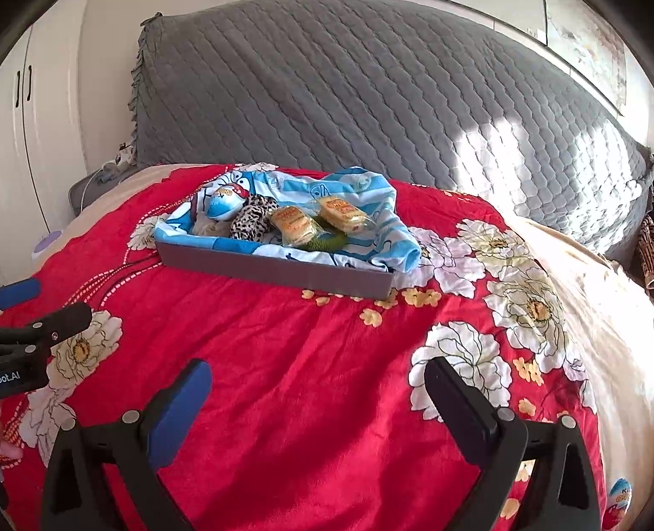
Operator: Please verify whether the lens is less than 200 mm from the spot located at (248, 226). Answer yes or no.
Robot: no
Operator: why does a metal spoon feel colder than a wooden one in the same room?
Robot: metal conducts heat away from your hand faster than wood does.
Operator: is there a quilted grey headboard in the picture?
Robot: yes, there's a quilted grey headboard at the back.
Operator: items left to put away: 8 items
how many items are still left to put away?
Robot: 8 items
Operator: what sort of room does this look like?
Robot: a bedroom
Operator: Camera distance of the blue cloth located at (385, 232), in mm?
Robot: 288 mm
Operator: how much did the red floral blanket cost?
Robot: i can't tell the price of the blanket from a photo.
